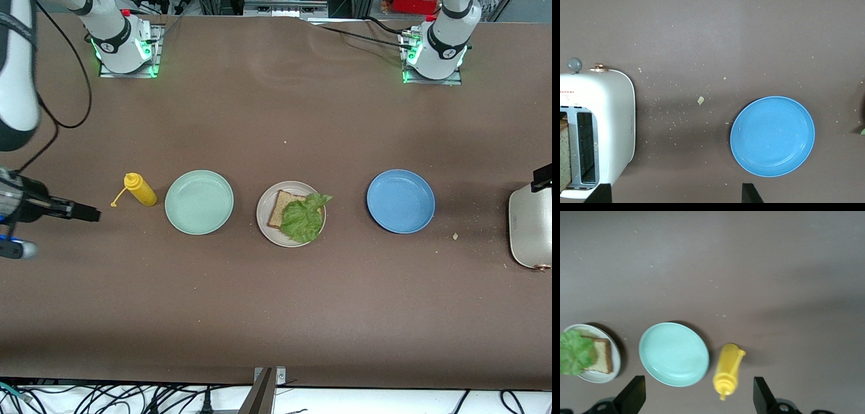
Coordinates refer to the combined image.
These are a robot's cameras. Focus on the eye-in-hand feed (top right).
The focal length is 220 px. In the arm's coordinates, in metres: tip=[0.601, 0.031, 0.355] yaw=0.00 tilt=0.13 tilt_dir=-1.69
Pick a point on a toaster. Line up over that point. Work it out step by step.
Toaster: pixel (612, 119)
Where the gripper would land: (689, 98)
Offset right in the picture ≈ -0.129 m
Offset up in the picture ≈ -0.008 m
Picture right, in the arm's axes = (cos(yaw), sin(yaw)) = (cos(0.00), sin(0.00)) = (1.000, 0.000)
Picture up, in the arm's axes = (-sin(yaw), cos(yaw)) = (0.000, 1.000)
Move = offset right × picture right + offset up × picture up = -0.129 × (1.000, 0.000) + (-0.008) × (0.000, 1.000) = (-0.129, -0.008) m
New position = tip + move = (0.601, 0.031) + (-0.129, -0.008) = (0.472, 0.023) m
Distance to move = √((-0.129)² + (-0.008)²) = 0.129 m
Lined up already (within 0.02 m)? 0.129 ≥ 0.02, so no
